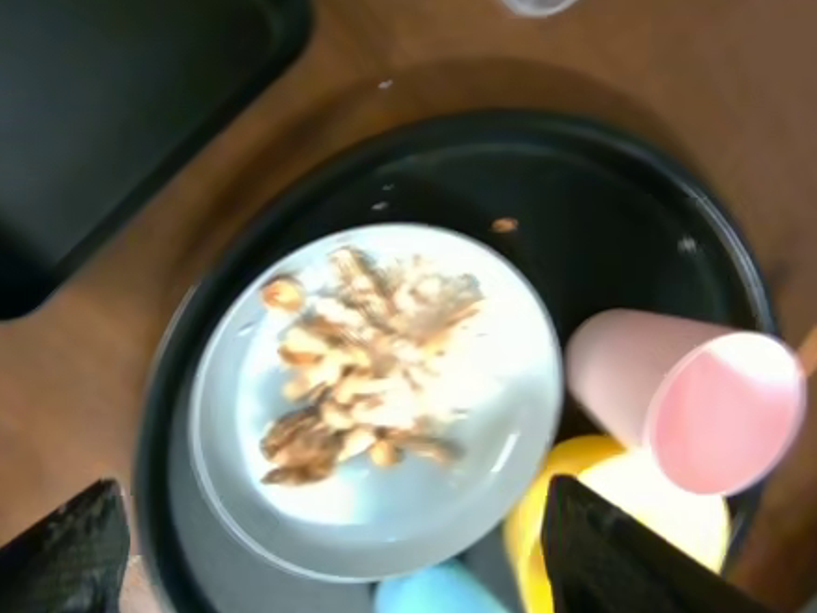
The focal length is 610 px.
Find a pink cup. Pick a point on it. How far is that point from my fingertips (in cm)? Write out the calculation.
Where the fingertips would meet: at (333, 510), depth ≈ 9.5 cm
Pink cup: at (721, 414), depth ≈ 29.5 cm
Forward = object depth - fingertip depth = 29.5 - 9.5 = 20.0 cm
Right of the fingertips ≈ 18.9 cm
Down from the fingertips ≈ 2.5 cm
Total distance = √(forward² + right² + down²) = √(20.0² + 18.9² + 2.5²) = 27.6 cm
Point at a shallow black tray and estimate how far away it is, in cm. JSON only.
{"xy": [626, 239], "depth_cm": 32.7}
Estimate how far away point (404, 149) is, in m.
0.28
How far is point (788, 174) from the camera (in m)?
0.35
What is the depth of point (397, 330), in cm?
29.6
